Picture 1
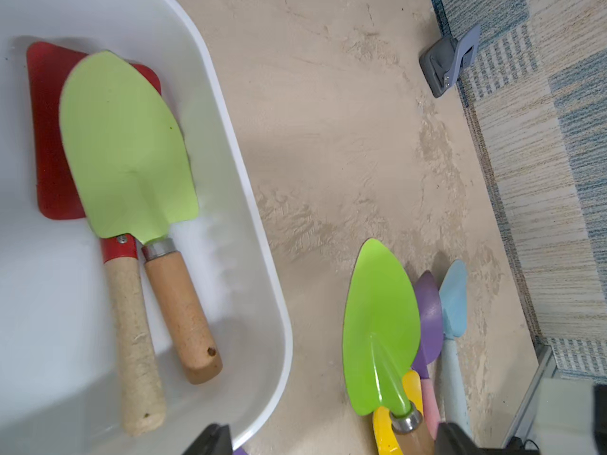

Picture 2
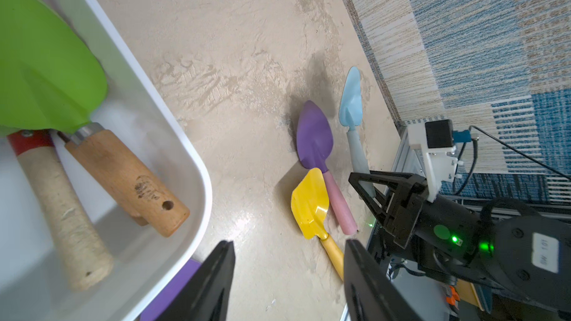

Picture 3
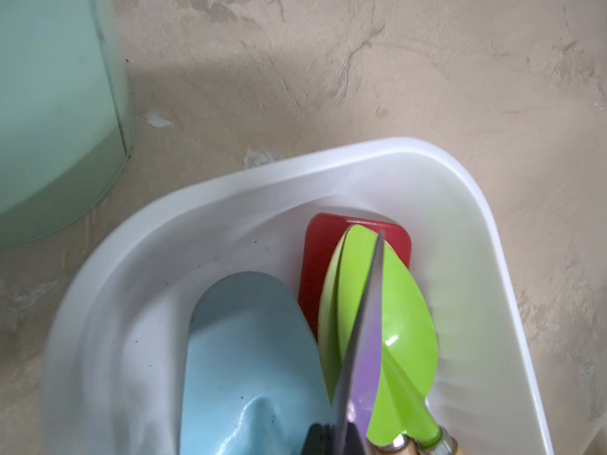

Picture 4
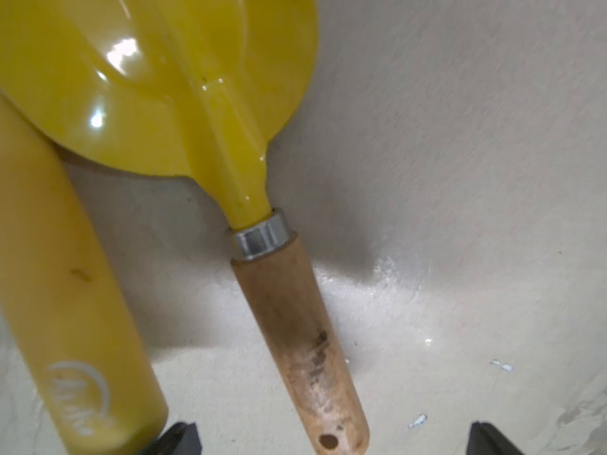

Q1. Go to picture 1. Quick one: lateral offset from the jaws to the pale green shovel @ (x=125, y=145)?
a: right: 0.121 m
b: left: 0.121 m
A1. b

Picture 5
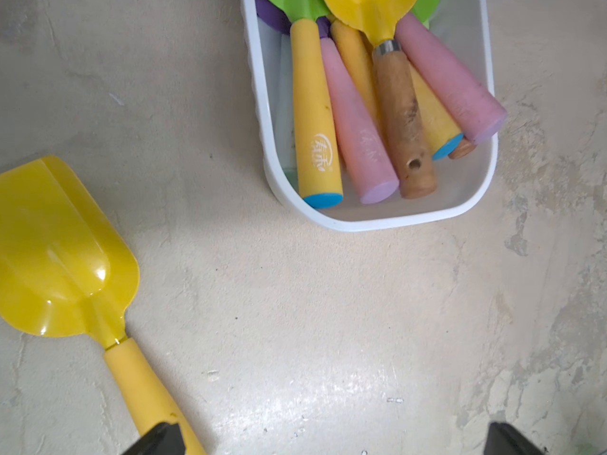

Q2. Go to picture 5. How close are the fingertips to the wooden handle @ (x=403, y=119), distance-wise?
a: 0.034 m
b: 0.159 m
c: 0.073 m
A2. b

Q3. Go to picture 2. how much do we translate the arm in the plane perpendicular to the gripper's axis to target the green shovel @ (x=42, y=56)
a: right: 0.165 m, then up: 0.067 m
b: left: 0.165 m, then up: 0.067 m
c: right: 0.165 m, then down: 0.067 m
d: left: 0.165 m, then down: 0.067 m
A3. b

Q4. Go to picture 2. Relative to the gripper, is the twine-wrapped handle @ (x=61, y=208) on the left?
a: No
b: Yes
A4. b

